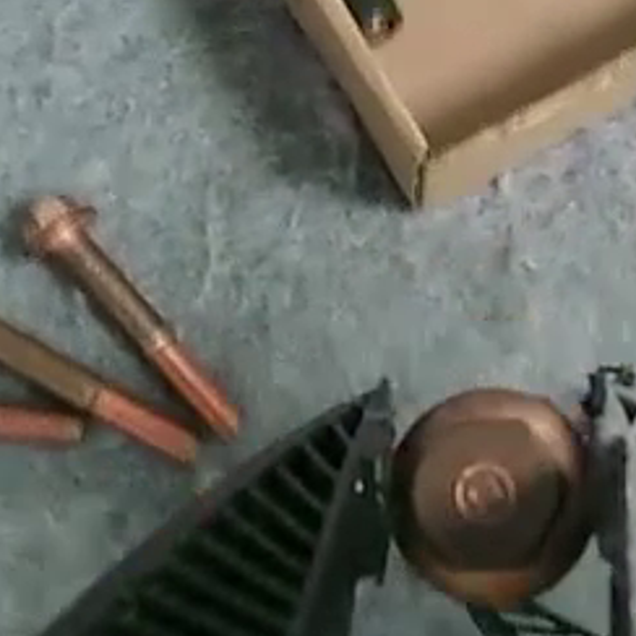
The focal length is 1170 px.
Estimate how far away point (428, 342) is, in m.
0.298
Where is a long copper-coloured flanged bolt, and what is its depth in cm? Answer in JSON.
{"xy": [56, 222], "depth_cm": 28.5}
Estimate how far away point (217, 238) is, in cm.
30.2
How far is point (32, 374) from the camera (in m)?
0.282
